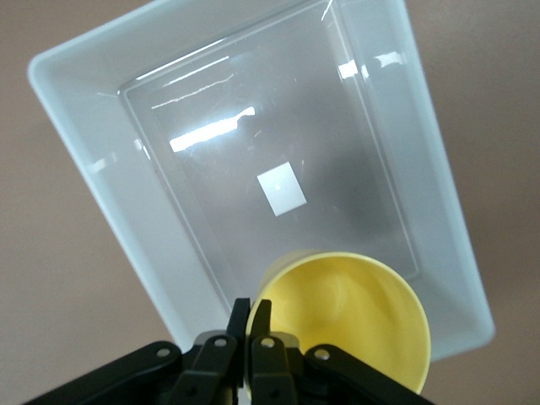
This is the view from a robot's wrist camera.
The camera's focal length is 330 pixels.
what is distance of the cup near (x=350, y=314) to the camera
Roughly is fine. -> About 0.21 m
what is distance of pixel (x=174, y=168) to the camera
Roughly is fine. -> About 0.32 m
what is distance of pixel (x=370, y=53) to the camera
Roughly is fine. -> About 0.28 m
